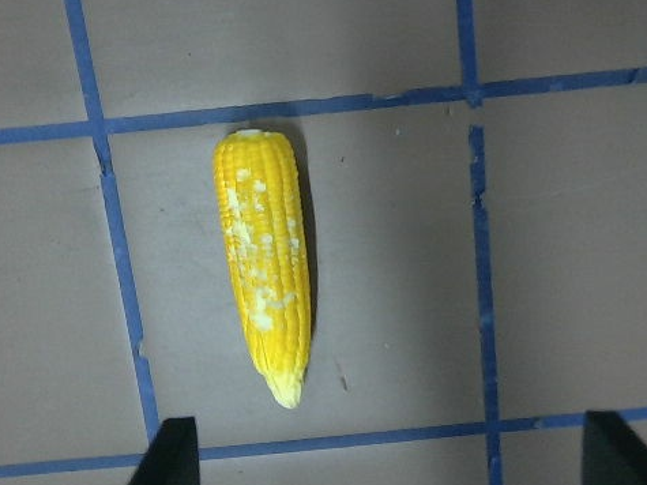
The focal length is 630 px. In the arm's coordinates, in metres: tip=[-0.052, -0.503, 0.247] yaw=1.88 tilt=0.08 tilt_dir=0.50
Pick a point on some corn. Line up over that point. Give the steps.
Corn: at (255, 162)
Spot straight below the gripper: (351, 214)
Error right in the image ≈ -0.056 m
Error up in the image ≈ 0.042 m
Image right, in the arm's axes = (cos(yaw), sin(yaw)) = (cos(1.88), sin(1.88)) = (-0.304, 0.953)
Image up, in the arm's axes = (-sin(yaw), cos(yaw)) = (-0.953, -0.304)
Move = error right · image right + error up · image up = -0.056 · (-0.304, 0.953) + 0.042 · (-0.953, -0.304) = (-0.023, -0.066) m
Target = tip + move = (-0.052, -0.503) + (-0.023, -0.066) = (-0.075, -0.569) m
Distance to move = √((-0.023)² + (-0.066)²) = 0.070 m
Lined up before the move (within 0.02 m)? 0.070 ≥ 0.02, so no
